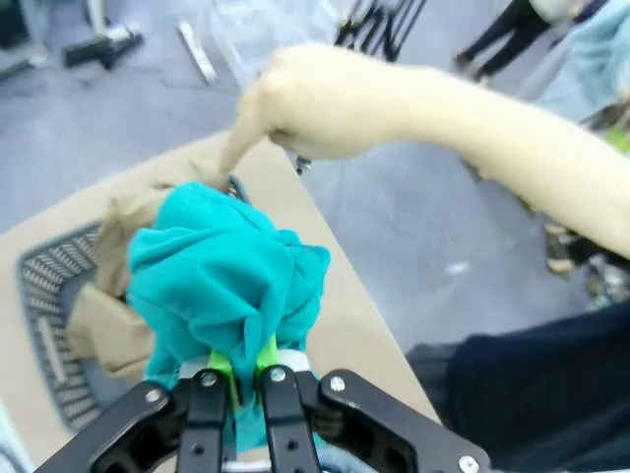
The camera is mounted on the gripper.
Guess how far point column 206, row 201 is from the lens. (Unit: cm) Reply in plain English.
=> The range from the camera to point column 206, row 201 is 13.9 cm.
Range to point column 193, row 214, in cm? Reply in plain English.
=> The picture puts point column 193, row 214 at a depth of 13.5 cm.
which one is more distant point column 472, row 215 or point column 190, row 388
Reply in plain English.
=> Of the two, point column 472, row 215 and point column 190, row 388, the farther is point column 472, row 215.
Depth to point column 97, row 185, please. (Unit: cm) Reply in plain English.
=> Point column 97, row 185 has a depth from the camera of 48.9 cm.
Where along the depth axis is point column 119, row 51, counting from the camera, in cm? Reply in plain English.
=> The range from the camera to point column 119, row 51 is 148.6 cm.
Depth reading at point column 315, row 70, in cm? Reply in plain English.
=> The picture puts point column 315, row 70 at a depth of 18.1 cm.
